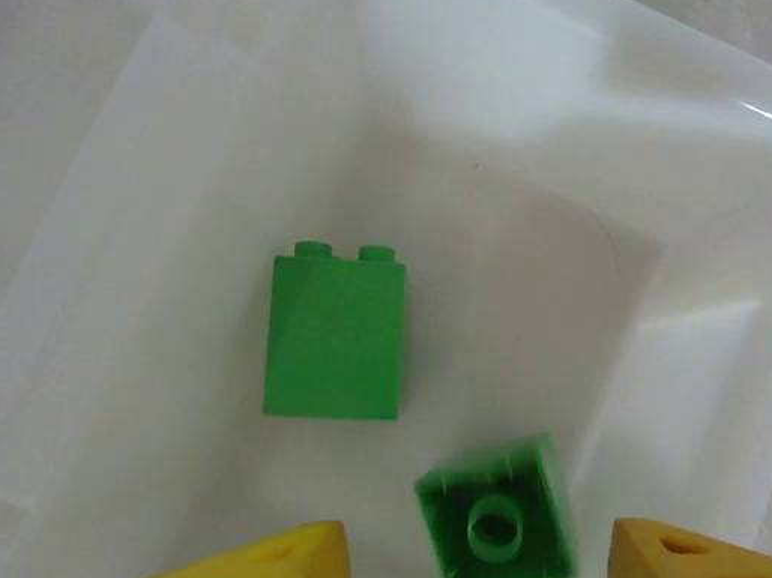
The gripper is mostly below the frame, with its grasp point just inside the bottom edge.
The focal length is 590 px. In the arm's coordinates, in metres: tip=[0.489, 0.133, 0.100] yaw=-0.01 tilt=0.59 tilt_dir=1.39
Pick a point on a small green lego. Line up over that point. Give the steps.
Small green lego: at (337, 310)
Spot straight below the gripper: (447, 485)
Error right in the image ~ -0.028 m
Error up in the image ~ 0.046 m
Image right, in the arm's axes = (cos(yaw), sin(yaw)) = (cos(-0.01), sin(-0.01)) = (1.000, -0.010)
Image up, in the arm's axes = (-sin(yaw), cos(yaw)) = (0.010, 1.000)
Move = error right * image right + error up * image up = -0.028 * (1.000, -0.010) + 0.046 * (0.010, 1.000) = (-0.028, 0.046) m
Target = tip + move = (0.489, 0.133) + (-0.028, 0.046) = (0.461, 0.179) m
Distance to move = sqrt((-0.028)**2 + 0.046**2) = 0.054 m
Lined up already (within 0.02 m)? 0.054 >= 0.02, so no
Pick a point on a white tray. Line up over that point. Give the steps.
White tray: at (624, 209)
Spot straight below the gripper: (447, 485)
Error right in the image ~ 0.051 m
Error up in the image ~ 0.080 m
Image right, in the arm's axes = (cos(yaw), sin(yaw)) = (cos(-0.01), sin(-0.01)) = (1.000, -0.010)
Image up, in the arm's axes = (-sin(yaw), cos(yaw)) = (0.010, 1.000)
Move = error right * image right + error up * image up = 0.051 * (1.000, -0.010) + 0.080 * (0.010, 1.000) = (0.052, 0.079) m
Target = tip + move = (0.489, 0.133) + (0.052, 0.079) = (0.541, 0.212) m
Distance to move = sqrt(0.052**2 + 0.079**2) = 0.095 m
Lined up already (within 0.02 m)? 0.095 >= 0.02, so no
